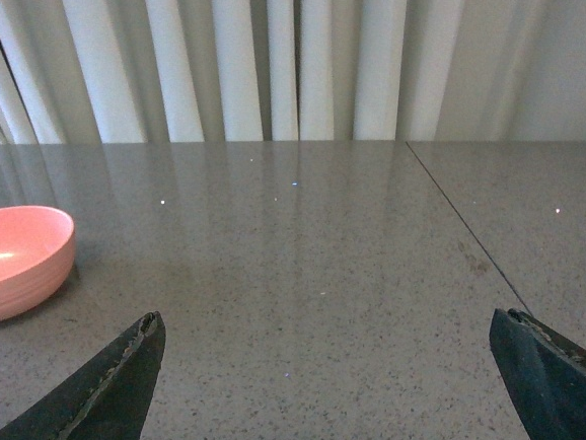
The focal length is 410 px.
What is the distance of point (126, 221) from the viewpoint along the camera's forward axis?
1.531 feet

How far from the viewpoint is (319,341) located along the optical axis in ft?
0.98

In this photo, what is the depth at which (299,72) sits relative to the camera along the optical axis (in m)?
0.67

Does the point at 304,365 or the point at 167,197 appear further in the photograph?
the point at 167,197

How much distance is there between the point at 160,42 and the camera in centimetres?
62.6

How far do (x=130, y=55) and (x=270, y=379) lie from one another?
23.55 inches

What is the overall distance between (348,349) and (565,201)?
387mm

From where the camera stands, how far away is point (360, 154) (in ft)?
2.15

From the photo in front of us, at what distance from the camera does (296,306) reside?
335 millimetres

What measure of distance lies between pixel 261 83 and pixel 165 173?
0.744 ft

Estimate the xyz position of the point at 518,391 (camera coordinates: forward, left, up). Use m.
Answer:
(0.090, -0.051, -0.039)

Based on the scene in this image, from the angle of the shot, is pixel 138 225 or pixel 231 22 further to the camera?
pixel 231 22

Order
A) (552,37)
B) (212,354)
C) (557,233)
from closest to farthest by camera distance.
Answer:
(212,354) < (557,233) < (552,37)

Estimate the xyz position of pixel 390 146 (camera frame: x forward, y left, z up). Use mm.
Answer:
(686, -164, 123)

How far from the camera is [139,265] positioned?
38.7 cm

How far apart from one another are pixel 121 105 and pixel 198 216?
33.1 cm

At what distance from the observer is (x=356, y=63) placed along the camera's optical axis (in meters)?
0.68

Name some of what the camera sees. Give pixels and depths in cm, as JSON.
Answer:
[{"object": "bowl", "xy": [8, 263], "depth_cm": 36.5}]
